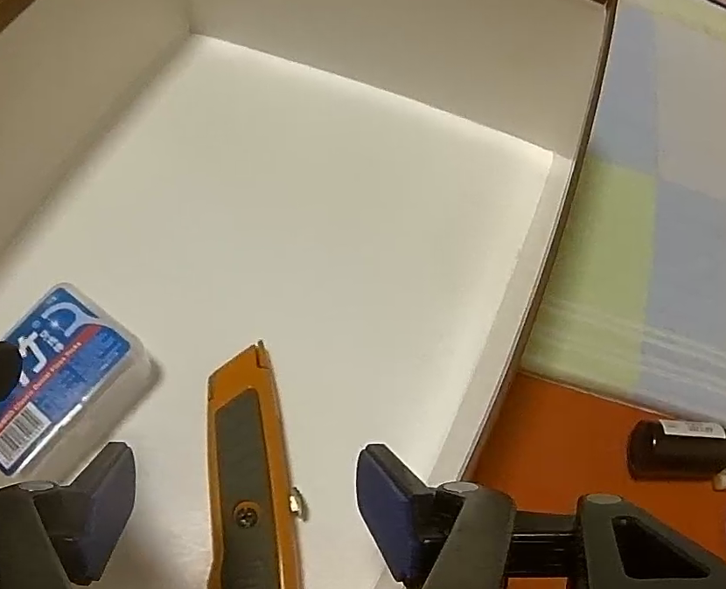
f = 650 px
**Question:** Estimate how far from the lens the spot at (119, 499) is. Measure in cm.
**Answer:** 12cm

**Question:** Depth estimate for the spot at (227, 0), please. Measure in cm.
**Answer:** 36cm

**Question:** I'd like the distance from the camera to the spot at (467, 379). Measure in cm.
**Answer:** 29cm

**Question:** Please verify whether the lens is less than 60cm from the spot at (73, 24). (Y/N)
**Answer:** Y

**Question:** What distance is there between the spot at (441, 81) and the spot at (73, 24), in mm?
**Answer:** 197mm

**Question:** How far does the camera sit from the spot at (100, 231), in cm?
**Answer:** 32cm

